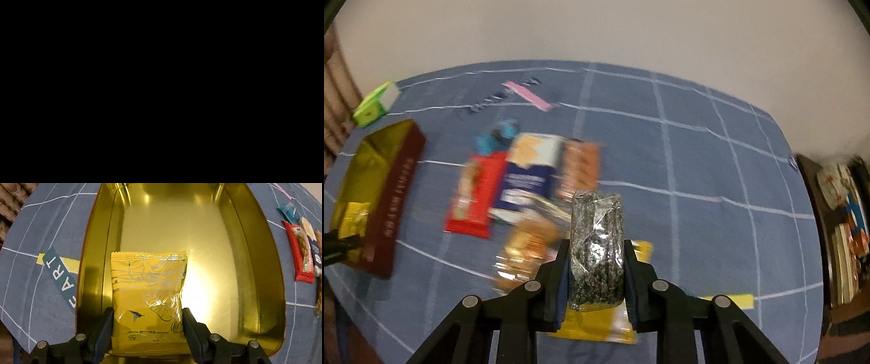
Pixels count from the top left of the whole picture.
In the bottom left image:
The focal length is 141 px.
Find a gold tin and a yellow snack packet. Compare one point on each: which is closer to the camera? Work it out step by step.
Gold tin: at (195, 228), depth: about 15.6 cm
Yellow snack packet: at (147, 294), depth: about 10.2 cm
Compare the depths: 10.2 < 15.6
Answer: yellow snack packet
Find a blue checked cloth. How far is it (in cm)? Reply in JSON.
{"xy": [43, 217], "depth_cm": 20.6}
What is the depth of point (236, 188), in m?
0.130
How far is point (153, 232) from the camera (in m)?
0.161
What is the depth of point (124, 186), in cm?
18.9
